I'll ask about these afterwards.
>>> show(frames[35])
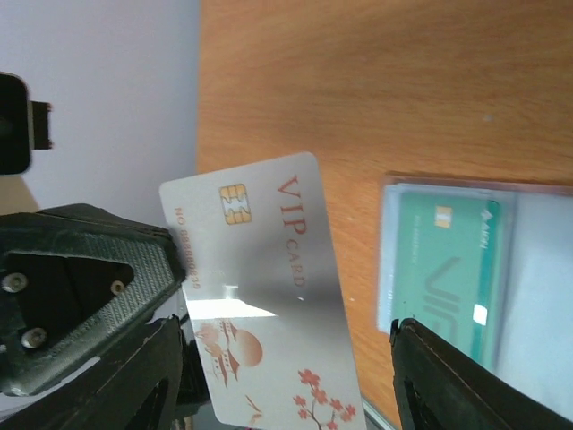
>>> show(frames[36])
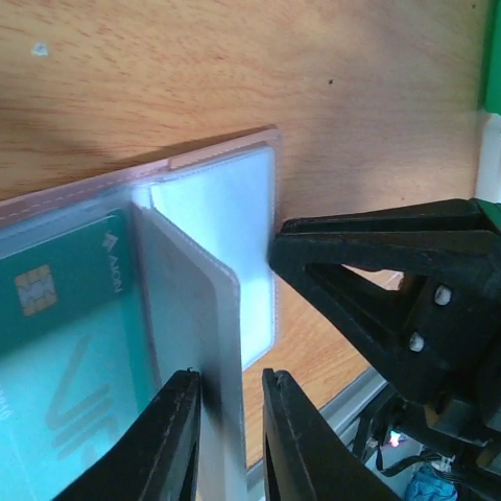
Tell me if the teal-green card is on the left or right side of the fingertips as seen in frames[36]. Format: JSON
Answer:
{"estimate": "left"}
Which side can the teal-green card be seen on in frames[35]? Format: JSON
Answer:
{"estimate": "right"}
